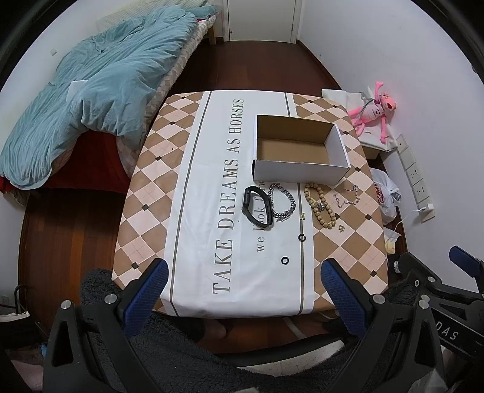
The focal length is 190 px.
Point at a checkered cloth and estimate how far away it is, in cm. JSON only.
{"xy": [357, 246], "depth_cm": 31.2}
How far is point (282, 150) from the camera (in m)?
0.393
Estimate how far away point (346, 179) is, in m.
0.369
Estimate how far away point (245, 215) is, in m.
0.338
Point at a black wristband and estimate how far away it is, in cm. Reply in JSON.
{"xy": [253, 189], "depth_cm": 33.7}
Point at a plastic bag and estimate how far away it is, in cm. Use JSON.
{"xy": [385, 187], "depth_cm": 66.9}
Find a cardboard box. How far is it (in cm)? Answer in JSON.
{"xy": [293, 149], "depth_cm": 39.5}
